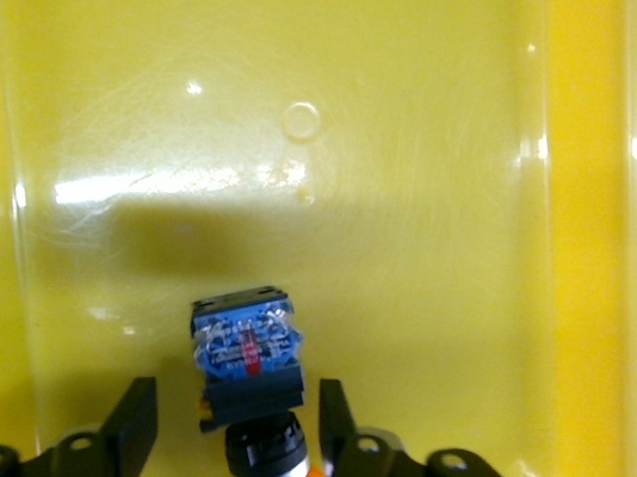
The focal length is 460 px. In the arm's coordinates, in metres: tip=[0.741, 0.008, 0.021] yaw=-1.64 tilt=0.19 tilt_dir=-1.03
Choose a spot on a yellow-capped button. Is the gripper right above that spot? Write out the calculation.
Yellow-capped button: at (249, 408)
Where the gripper would land: (239, 403)
Gap right in the picture ≈ 0.003 m
Gap up in the picture ≈ 0.001 m
Picture right, in the arm's axes = (cos(yaw), sin(yaw)) = (cos(-1.64), sin(-1.64)) = (-0.069, -0.998)
Picture up, in the arm's axes = (-sin(yaw), cos(yaw)) = (0.998, -0.069)
Move = gap right × picture right + gap up × picture up = 0.003 × (-0.069, -0.998) + 0.001 × (0.998, -0.069) = (0.001, -0.003) m
New position = tip + move = (0.741, 0.008) + (0.001, -0.003) = (0.742, 0.005) m
Length of the move = √(0.001² + (-0.003)²) = 0.003 m
Lined up (within 0.02 m)? 0.003 < 0.02, so yes
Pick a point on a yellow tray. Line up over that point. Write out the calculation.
Yellow tray: at (458, 186)
Where the gripper would land: (239, 403)
Gap right in the picture ≈ 0.095 m
Gap up in the picture ≈ 0.079 m
Picture right, in the arm's axes = (cos(yaw), sin(yaw)) = (cos(-1.64), sin(-1.64)) = (-0.069, -0.998)
Picture up, in the arm's axes = (-sin(yaw), cos(yaw)) = (0.998, -0.069)
Move = gap right × picture right + gap up × picture up = 0.095 × (-0.069, -0.998) + 0.079 × (0.998, -0.069) = (0.072, -0.100) m
New position = tip + move = (0.741, 0.008) + (0.072, -0.100) = (0.813, -0.092) m
Length of the move = √(0.072² + (-0.100)²) = 0.123 m
Lined up before moving (within 0.02 m)? 0.123 ≥ 0.02, so no
